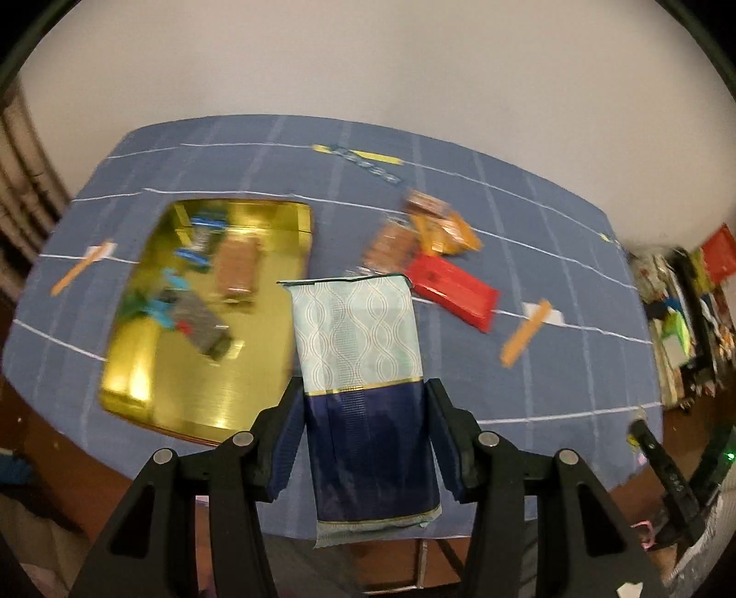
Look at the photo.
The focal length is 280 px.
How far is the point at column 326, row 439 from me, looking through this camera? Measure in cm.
Around 9.8 cm.
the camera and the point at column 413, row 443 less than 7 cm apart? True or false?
false
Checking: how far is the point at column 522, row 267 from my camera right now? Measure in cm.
About 37.8 cm.
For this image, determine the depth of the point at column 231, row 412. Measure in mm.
About 239 mm.
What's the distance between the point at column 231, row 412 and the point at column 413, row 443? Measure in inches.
Somewhere around 8.2 in.
